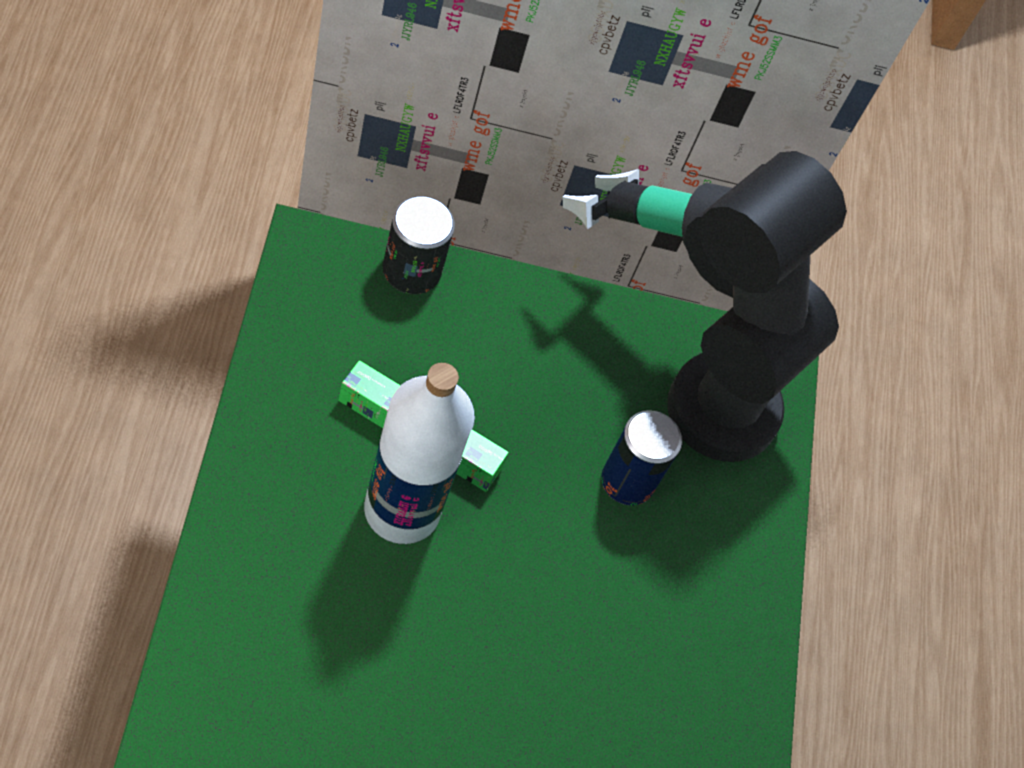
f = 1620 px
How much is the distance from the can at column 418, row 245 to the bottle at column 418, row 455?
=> Approximately 1.1 feet.
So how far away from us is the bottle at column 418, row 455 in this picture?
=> That's 5.4 feet.
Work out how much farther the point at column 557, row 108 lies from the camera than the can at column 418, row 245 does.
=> Around 1.2 feet, I think.
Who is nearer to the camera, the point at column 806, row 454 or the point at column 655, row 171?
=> That's the point at column 806, row 454.
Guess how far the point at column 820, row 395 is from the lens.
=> Depth: 9.1 feet.
